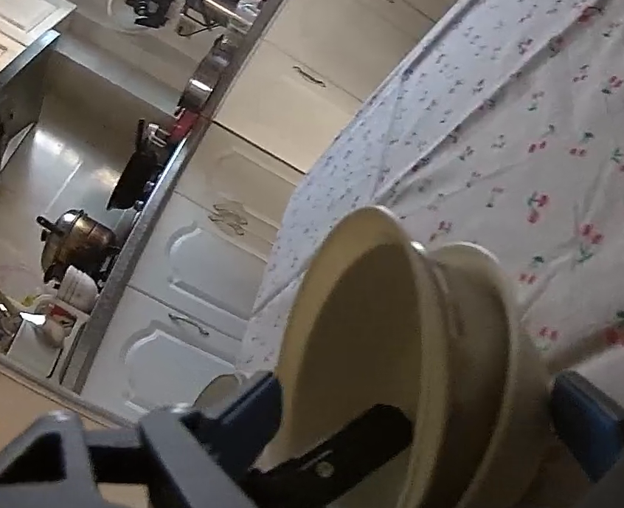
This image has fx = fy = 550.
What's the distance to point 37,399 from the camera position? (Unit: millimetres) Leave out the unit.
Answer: 873
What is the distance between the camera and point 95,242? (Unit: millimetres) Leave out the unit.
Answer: 1502
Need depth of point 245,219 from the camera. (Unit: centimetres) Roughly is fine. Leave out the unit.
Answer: 167
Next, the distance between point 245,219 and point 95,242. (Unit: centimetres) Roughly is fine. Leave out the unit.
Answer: 46
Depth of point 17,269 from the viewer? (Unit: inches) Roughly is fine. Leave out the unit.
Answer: 65
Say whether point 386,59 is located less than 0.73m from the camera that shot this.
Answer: No.
